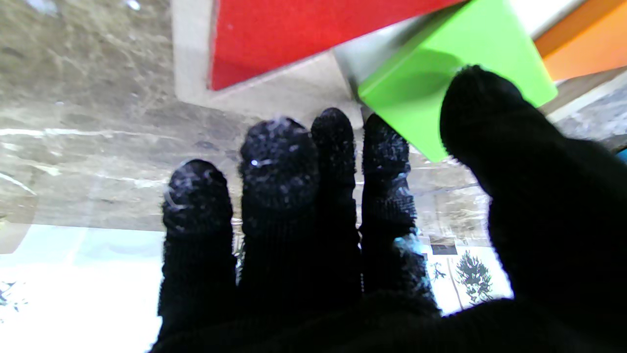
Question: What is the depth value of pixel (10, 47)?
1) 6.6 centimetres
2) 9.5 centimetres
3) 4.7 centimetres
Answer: 2

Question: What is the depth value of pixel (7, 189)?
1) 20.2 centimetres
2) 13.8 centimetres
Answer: 1

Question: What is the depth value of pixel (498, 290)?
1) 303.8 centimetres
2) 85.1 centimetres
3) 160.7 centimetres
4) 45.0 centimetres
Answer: 4

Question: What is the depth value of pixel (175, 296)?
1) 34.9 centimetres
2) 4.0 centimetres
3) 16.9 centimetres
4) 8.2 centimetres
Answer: 4

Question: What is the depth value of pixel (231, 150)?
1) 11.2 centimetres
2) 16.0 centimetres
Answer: 2

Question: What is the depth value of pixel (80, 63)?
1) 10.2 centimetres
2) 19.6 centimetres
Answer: 1

